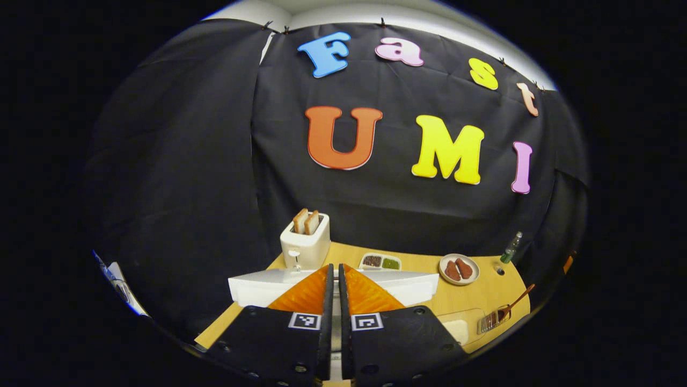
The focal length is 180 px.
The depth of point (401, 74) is 20.6 in.
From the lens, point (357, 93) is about 23.5 in away.
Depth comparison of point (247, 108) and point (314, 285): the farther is point (247, 108).
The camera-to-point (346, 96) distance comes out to 23.9 in.
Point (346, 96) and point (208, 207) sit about 30.6 in from each other.
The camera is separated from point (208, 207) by 21.4 in.
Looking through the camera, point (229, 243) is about 25.7 in away.
